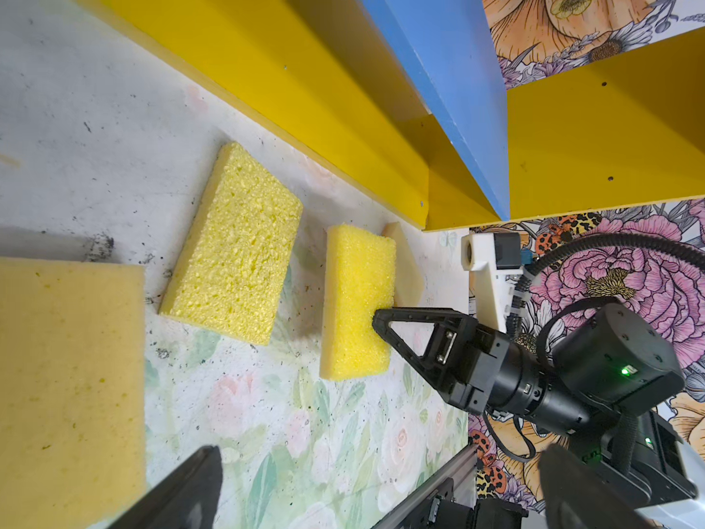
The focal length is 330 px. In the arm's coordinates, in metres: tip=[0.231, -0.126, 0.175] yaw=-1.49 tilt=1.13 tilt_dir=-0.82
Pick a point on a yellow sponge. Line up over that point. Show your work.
Yellow sponge: at (227, 279)
Going straight down, the gripper lands at: (132, 406)
Offset right in the picture ≈ 0.052 m
Offset up in the picture ≈ 0.067 m
Picture right, in the arm's axes = (cos(yaw), sin(yaw)) = (cos(-1.49), sin(-1.49)) = (0.081, -0.997)
Picture up, in the arm's axes = (-sin(yaw), cos(yaw)) = (0.997, 0.081)
Move = offset right · picture right + offset up · picture up = 0.052 · (0.081, -0.997) + 0.067 · (0.997, 0.081) = (0.071, -0.046) m
Goal = tip + move = (0.231, -0.126) + (0.071, -0.046) = (0.302, -0.172) m
Length of the move = √(0.071² + (-0.046)²) = 0.085 m
Lined up before the move (within 0.02 m)? 0.085 ≥ 0.02, so no
